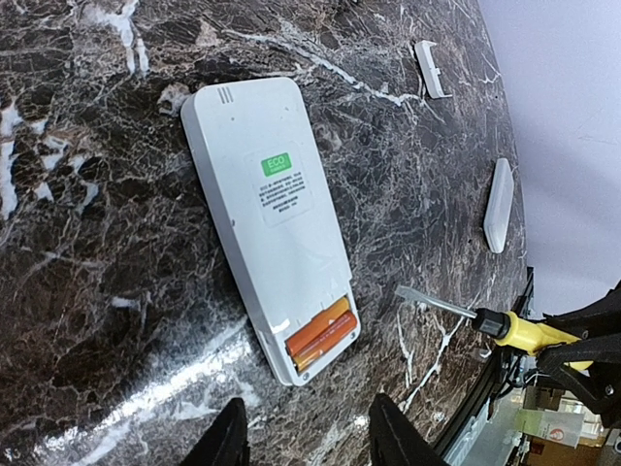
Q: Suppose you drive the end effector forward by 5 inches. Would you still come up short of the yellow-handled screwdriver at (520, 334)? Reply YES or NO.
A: NO
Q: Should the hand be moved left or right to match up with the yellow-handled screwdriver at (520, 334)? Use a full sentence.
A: With respect to the fingers, the yellow-handled screwdriver at (520, 334) is located on the right.
